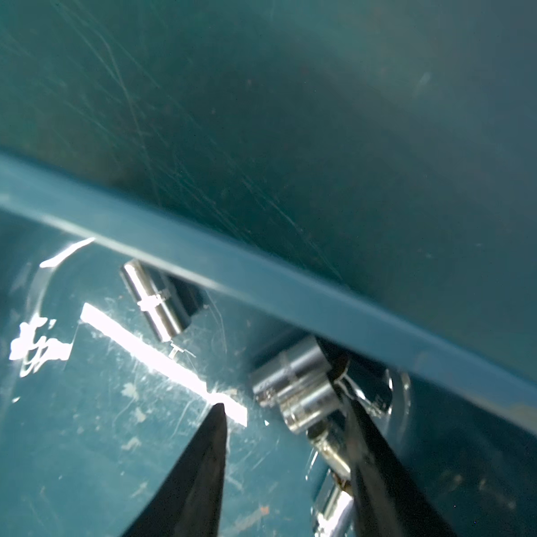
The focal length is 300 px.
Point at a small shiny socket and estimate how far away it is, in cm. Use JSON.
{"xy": [153, 291], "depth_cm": 9.4}
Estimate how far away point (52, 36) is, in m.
0.09
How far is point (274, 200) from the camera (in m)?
0.10
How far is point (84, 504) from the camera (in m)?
0.11
